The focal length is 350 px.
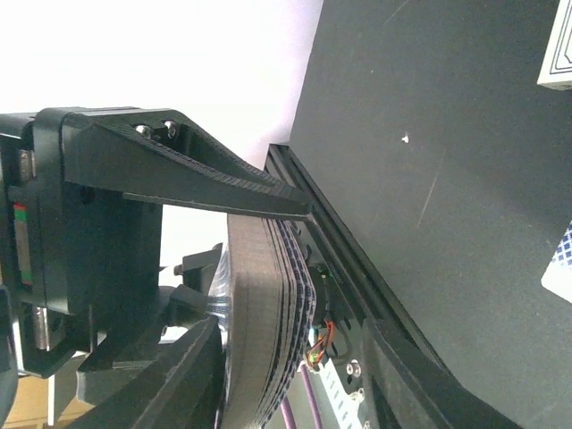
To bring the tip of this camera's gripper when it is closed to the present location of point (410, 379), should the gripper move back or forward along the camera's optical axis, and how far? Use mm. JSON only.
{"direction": "back", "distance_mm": 35}

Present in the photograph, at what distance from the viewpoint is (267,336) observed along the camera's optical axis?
0.092 metres

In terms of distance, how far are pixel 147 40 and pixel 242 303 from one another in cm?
48.5

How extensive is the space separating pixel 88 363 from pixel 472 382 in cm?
21.5

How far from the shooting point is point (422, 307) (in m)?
0.258

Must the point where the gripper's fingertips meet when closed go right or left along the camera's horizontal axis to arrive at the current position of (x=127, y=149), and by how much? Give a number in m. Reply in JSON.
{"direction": "left", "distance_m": 0.050}

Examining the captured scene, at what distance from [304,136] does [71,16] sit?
0.326 meters

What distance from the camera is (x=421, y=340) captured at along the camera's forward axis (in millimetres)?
258

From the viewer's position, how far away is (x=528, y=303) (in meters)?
0.184

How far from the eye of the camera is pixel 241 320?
0.090 meters

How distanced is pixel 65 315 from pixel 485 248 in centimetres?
22.0

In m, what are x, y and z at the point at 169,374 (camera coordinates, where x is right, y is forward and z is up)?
(-0.020, 0.063, -0.029)

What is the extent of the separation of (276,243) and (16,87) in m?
0.520

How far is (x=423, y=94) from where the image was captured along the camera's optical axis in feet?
0.872

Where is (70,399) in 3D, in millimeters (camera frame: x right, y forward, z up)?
(-509, 829, -440)

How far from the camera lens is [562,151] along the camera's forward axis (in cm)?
17.2

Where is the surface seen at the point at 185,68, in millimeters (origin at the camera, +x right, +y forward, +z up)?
(-138, 497, 210)

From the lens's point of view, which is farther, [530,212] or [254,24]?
[254,24]

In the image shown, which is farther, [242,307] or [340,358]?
[340,358]

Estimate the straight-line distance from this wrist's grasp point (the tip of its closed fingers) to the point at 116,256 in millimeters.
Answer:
79

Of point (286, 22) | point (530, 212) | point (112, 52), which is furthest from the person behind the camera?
point (286, 22)

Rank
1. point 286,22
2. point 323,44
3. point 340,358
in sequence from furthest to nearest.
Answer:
point 286,22
point 323,44
point 340,358

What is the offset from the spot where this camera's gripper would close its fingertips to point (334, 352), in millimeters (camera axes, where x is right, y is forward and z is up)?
(51, 261, -106)

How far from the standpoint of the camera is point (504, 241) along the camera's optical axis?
199mm

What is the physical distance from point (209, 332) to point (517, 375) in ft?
0.623

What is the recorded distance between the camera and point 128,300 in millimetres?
144

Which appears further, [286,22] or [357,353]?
[286,22]
